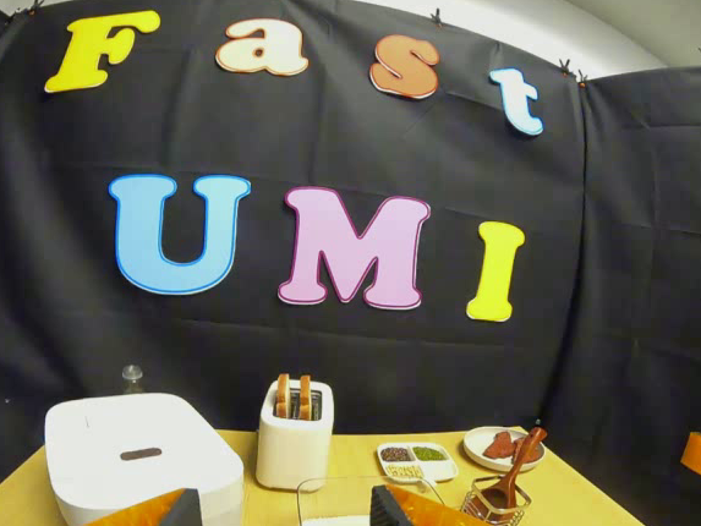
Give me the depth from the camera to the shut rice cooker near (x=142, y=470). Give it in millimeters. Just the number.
310
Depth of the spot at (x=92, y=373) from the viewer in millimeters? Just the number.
723
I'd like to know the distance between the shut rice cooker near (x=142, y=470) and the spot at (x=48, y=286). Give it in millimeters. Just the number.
635
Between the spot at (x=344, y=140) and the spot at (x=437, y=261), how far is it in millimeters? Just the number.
385
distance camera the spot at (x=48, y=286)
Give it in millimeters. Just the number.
691
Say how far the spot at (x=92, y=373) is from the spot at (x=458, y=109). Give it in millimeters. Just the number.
1164
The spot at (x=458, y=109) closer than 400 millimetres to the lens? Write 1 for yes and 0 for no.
0
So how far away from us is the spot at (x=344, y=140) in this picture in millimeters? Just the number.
886
